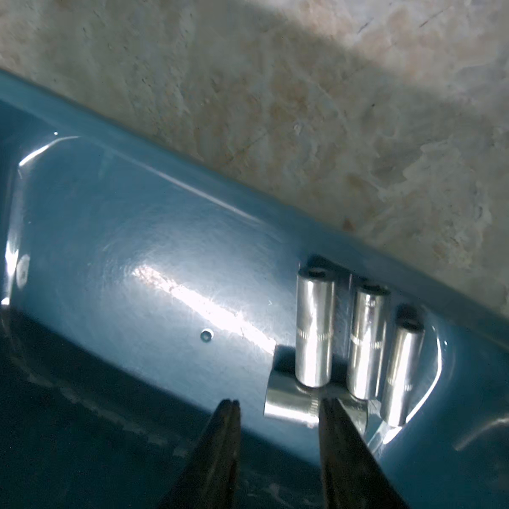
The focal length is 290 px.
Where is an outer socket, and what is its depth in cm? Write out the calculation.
Location: (317, 280)
Opposite edges: (313, 387), (316, 267)
Apparent size = √((316 − 313)² + (387 − 267)²) = 120 px
Actual size ≈ 5.2 cm
Distance = focal length × actual size / apparent size = 290 × 5.2 / 120 = 12.6 cm
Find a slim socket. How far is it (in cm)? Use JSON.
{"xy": [401, 366], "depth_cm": 12.6}
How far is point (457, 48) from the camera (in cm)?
10.3
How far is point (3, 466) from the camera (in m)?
0.127
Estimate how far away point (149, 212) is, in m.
0.128
